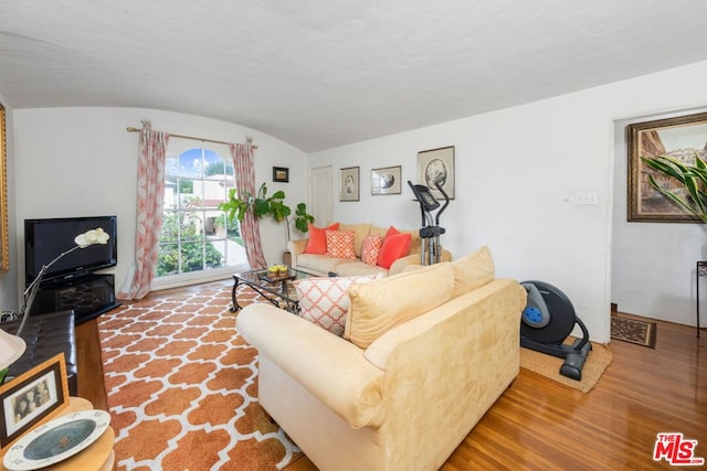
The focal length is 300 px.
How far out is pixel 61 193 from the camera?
3553 mm

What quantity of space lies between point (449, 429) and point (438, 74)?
2604mm

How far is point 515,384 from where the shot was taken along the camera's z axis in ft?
6.81

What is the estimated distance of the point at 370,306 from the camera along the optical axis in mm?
1210

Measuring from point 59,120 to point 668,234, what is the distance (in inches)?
267

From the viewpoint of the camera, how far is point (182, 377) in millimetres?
2160

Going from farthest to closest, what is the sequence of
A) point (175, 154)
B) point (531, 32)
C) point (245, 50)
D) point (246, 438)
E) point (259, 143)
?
point (259, 143) > point (175, 154) > point (245, 50) > point (531, 32) > point (246, 438)

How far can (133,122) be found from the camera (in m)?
3.96

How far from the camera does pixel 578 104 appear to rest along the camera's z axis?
2.67 meters

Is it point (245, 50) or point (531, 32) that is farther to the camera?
point (245, 50)

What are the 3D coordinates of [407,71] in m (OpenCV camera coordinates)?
(0.46, -1.41, 2.58)

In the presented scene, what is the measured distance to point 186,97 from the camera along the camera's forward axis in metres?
3.54

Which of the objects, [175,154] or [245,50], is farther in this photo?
[175,154]

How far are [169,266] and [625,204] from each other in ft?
19.3

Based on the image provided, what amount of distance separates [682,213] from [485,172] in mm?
1858

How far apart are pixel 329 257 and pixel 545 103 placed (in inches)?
119

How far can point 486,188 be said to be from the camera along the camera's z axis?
131 inches

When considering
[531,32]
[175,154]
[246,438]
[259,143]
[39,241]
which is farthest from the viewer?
[259,143]

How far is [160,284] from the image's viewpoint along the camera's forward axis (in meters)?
4.30

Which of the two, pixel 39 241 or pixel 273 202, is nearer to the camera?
pixel 39 241

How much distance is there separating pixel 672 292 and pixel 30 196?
6948 mm

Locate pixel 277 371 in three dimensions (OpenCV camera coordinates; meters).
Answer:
(-0.38, 0.68, 1.50)

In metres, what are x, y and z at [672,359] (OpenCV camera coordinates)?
(2.50, 0.97, 2.36)
